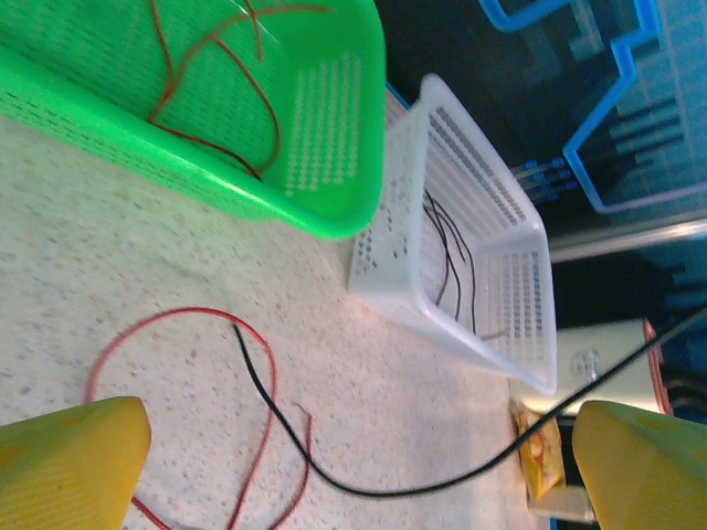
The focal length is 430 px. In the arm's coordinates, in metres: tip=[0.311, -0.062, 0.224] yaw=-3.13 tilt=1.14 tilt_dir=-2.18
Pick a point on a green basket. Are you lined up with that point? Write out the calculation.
Green basket: at (82, 61)
Going straight down, the gripper lands at: (39, 418)
Offset right in the picture ≈ -0.029 m (as if seen from straight overhead; perspective puts the point's pixel right of the landing spot)
Offset up in the picture ≈ 0.210 m
Picture right, in the arm's axes = (cos(yaw), sin(yaw)) = (cos(-3.13), sin(-3.13)) = (-1.000, -0.012)
Picture up, in the arm's axes = (-sin(yaw), cos(yaw)) = (0.012, -1.000)
Move = offset right × picture right + offset up × picture up = -0.029 × (-1.000, -0.012) + 0.210 × (0.012, -1.000) = (0.032, -0.210) m
Target = tip + move = (0.311, -0.062) + (0.032, -0.210) = (0.343, -0.272) m
Length of the move = √(0.032² + (-0.210)²) = 0.212 m
Lined up (within 0.02 m)? 0.212 ≥ 0.02, so no
